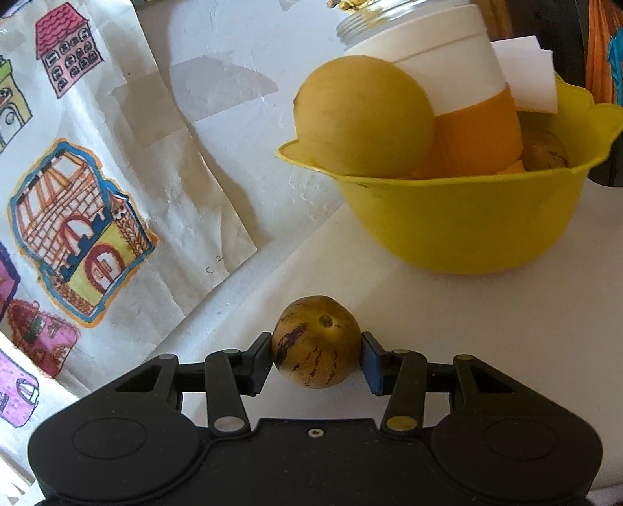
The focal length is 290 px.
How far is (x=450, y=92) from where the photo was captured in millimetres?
110

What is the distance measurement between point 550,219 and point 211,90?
0.220 metres

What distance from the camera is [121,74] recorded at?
12.6cm

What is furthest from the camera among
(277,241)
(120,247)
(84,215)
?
(277,241)

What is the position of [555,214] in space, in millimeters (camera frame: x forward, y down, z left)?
(110, -21, -123)

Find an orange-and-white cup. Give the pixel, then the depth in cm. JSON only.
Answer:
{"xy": [462, 112], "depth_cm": 11.5}

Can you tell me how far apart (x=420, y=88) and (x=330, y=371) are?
0.123 m

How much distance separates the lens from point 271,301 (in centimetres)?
22.3

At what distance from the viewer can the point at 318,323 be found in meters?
0.121

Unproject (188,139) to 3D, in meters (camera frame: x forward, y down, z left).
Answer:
(0.174, -0.076, 0.081)

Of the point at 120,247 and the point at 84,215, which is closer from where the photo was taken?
the point at 84,215

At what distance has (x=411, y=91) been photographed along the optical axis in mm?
93

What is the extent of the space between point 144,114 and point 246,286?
0.502 feet

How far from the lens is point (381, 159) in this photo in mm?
103

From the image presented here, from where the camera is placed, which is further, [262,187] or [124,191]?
[262,187]

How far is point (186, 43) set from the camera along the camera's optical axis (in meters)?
0.148

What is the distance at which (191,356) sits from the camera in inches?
8.25

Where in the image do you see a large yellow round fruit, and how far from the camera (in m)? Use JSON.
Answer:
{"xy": [362, 116], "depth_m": 0.094}

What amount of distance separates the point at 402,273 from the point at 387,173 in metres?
0.101
